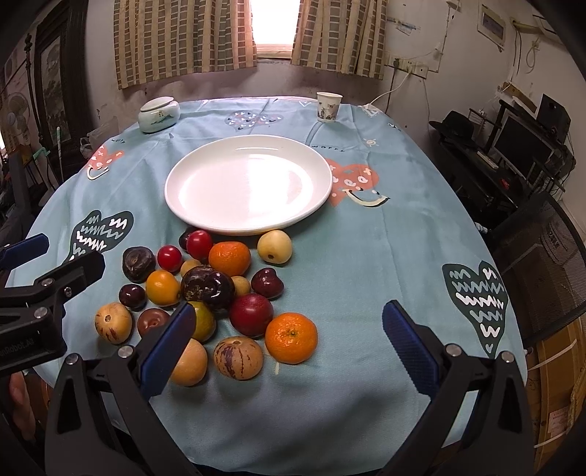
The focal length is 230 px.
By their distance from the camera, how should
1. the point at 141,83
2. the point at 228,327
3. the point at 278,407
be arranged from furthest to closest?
the point at 141,83
the point at 228,327
the point at 278,407

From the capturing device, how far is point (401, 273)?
25.2 cm

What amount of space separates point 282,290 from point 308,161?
0.24 meters

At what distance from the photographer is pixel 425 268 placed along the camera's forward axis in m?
0.26

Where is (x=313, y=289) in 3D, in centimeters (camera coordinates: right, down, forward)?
(2.5, 5.4, 23.9)

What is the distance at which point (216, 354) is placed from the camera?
0.517 ft

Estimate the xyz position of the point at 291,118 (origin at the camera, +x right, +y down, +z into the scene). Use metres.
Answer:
(0.004, -0.337, 0.566)

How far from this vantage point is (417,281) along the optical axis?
24.3 cm

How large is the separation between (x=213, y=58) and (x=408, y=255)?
119.4 centimetres

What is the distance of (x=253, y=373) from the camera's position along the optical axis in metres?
0.16

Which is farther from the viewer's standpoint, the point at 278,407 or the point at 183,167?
the point at 183,167

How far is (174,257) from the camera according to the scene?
23.0 cm

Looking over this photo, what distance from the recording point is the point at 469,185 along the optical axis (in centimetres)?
78.8

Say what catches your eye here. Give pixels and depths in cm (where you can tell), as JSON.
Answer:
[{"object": "mesh chair", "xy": [541, 264]}, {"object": "white oval plate", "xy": [249, 190], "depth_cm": 33.5}, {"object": "yellow pear", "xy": [275, 246], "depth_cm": 24.1}]

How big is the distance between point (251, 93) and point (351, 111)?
72.0 centimetres

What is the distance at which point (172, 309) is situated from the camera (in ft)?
0.68

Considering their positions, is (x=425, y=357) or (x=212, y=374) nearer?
(x=425, y=357)

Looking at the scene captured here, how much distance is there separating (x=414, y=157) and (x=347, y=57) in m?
0.73
